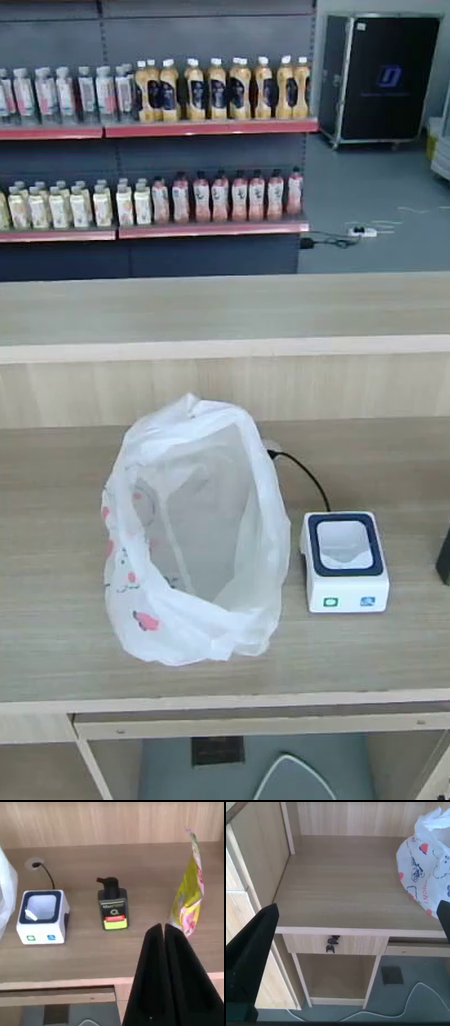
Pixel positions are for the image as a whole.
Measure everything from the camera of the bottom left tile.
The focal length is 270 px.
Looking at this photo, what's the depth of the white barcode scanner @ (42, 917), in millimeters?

582 millimeters.

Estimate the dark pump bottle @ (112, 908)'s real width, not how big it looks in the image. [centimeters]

6 centimeters.

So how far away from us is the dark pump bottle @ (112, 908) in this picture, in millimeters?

570 millimeters.

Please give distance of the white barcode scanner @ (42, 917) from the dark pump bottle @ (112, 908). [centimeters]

16 centimeters.

